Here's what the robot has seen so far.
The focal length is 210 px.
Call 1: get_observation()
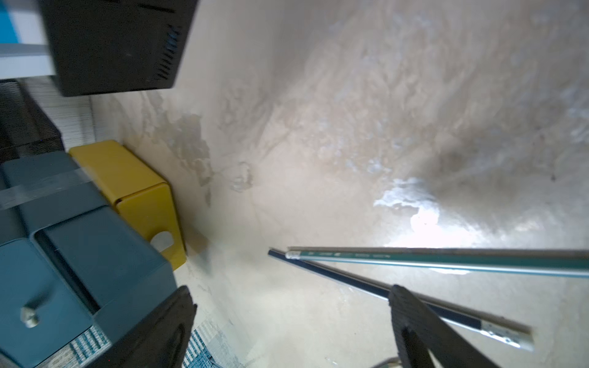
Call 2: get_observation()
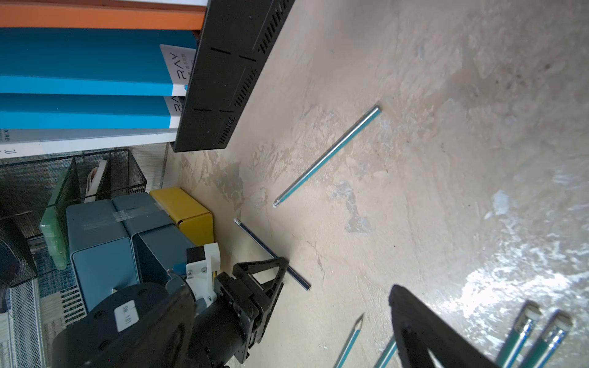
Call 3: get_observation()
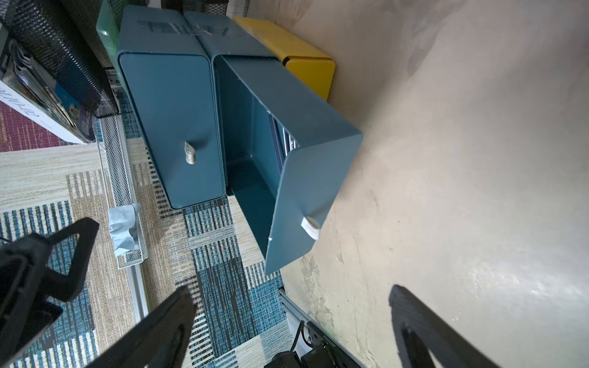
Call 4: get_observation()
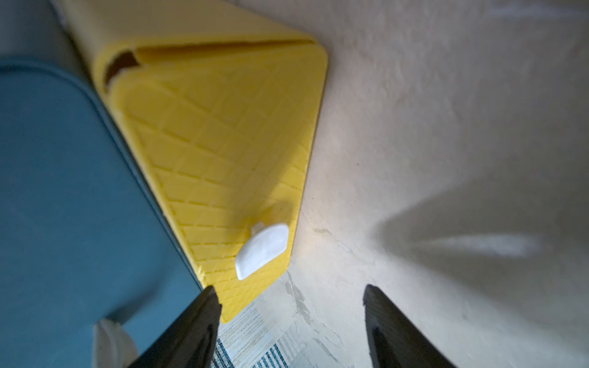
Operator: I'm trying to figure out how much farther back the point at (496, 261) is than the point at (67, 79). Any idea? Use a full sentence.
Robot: The additional distance from the camera to the point at (496, 261), beyond the point at (67, 79), is 0.9 inches.
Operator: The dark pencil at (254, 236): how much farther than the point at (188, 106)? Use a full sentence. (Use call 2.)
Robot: Taking the point at (188, 106) as the reference, the dark pencil at (254, 236) is farther away by 3.9 inches.
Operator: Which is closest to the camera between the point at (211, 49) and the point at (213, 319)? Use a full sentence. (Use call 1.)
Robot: Of the point at (213, 319) and the point at (211, 49), the one nearer the lens is the point at (211, 49).
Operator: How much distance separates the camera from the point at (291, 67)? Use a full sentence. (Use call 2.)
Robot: The scene depth at the point at (291, 67) is 10.0 inches.
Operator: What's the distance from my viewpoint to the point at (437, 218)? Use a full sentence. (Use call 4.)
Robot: Measured from the camera, the point at (437, 218) is 3.0 inches away.
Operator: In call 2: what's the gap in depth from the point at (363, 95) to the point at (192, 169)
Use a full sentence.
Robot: The range offset of the point at (192, 169) beyond the point at (363, 95) is 12.6 inches.
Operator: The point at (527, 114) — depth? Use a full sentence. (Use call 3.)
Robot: The camera is separated from the point at (527, 114) by 5.1 inches.
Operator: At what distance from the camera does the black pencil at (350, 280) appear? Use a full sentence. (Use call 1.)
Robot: The black pencil at (350, 280) lies at roughly 6.6 inches from the camera.
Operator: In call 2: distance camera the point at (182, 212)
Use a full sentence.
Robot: In camera coordinates, the point at (182, 212) has a depth of 17.8 inches.
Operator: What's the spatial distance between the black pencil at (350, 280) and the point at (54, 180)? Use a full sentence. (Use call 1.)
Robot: The black pencil at (350, 280) and the point at (54, 180) are 16.5 inches apart.
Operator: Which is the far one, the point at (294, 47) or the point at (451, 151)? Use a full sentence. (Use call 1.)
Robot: Comparing the point at (451, 151) and the point at (294, 47), the more distant object is the point at (294, 47).
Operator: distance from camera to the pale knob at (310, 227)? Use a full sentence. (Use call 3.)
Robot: Looking through the camera, the pale knob at (310, 227) is about 7.5 inches away.
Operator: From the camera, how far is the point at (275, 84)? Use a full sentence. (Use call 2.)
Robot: Looking through the camera, the point at (275, 84) is about 10.9 inches away.
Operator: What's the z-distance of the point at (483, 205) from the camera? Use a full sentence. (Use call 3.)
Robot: The distance from the camera to the point at (483, 205) comes out to 6.3 inches.
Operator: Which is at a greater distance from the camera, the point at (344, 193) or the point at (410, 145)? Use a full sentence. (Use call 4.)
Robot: When the point at (344, 193) and the point at (410, 145) are compared by camera distance, the farther is the point at (344, 193).
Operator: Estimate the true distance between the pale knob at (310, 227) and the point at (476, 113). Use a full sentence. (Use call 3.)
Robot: Taking depth into account, the pale knob at (310, 227) and the point at (476, 113) are 6.0 inches apart.
